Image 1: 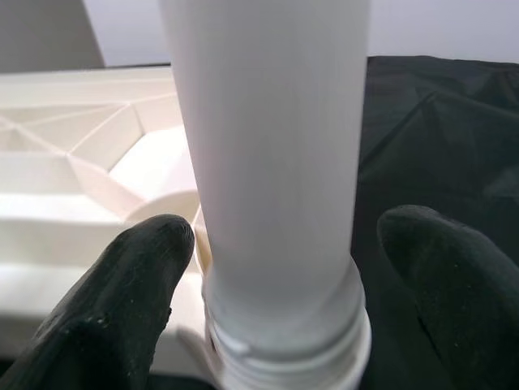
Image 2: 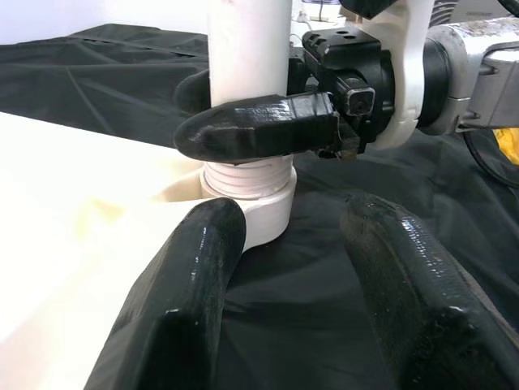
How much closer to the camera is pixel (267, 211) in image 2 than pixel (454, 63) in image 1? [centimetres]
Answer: 25.2
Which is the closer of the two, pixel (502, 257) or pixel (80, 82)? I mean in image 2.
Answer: pixel (502, 257)
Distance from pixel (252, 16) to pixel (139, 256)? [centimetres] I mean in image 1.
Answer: 4.9
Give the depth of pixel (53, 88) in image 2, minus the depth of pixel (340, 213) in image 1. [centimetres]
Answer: 30.1
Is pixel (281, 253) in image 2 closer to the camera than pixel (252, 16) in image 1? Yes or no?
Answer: No.
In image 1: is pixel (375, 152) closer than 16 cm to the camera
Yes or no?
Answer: No.
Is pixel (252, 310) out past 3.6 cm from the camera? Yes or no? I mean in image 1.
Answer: Yes.
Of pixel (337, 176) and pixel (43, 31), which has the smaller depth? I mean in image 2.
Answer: pixel (337, 176)
